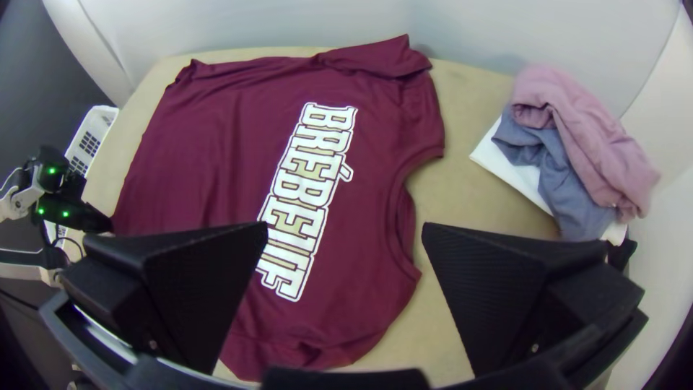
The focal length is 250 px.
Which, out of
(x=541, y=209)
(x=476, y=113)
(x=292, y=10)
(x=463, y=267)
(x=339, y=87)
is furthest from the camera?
(x=292, y=10)

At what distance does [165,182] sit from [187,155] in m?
0.065

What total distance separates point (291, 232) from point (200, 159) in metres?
0.218

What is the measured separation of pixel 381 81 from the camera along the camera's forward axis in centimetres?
39.7

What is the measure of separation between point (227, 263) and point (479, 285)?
8.2 centimetres

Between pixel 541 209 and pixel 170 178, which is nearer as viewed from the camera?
pixel 541 209

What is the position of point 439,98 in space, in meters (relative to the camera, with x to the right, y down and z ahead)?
(0.151, -0.110, 0.379)

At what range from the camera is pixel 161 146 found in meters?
0.401

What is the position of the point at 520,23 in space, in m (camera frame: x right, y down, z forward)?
(0.342, -0.280, 0.337)

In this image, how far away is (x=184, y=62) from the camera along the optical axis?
0.558 meters

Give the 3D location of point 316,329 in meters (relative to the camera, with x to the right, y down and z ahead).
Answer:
(-0.033, 0.178, 0.226)

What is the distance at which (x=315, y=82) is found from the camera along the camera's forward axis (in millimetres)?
421

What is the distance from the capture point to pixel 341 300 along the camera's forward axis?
0.247 metres

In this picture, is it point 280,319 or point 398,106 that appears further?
point 398,106

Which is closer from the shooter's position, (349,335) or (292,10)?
(349,335)

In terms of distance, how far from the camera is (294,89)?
420mm

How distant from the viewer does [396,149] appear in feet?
1.079

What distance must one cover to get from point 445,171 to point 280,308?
271mm

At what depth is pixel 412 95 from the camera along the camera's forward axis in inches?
15.07

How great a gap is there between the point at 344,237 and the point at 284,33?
0.472m

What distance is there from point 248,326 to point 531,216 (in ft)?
1.289

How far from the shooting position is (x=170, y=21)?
1.577 feet

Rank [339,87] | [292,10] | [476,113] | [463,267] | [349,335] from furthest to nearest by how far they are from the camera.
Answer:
[292,10], [339,87], [476,113], [349,335], [463,267]
